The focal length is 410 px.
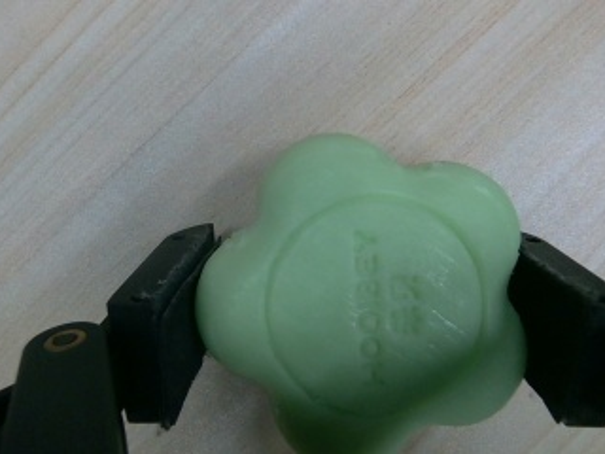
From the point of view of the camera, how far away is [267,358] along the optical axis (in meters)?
0.069

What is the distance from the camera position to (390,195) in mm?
67

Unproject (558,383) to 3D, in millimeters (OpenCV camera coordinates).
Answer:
(45, 28, 71)

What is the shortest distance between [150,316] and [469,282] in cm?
5.2

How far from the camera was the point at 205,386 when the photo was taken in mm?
108

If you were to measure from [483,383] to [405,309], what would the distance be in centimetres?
2.2

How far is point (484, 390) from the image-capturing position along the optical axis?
73mm

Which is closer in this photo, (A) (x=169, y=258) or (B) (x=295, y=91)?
(A) (x=169, y=258)

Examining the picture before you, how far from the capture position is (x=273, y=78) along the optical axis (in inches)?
4.22

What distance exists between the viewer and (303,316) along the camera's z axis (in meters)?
0.068

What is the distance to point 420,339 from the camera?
0.068 metres

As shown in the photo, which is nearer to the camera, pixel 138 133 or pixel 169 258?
pixel 169 258

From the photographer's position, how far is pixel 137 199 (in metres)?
0.107

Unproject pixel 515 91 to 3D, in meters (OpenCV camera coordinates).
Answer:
(0.057, -0.036, 0.107)

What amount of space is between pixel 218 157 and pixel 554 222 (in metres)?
0.091

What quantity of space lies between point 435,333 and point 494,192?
0.027 metres
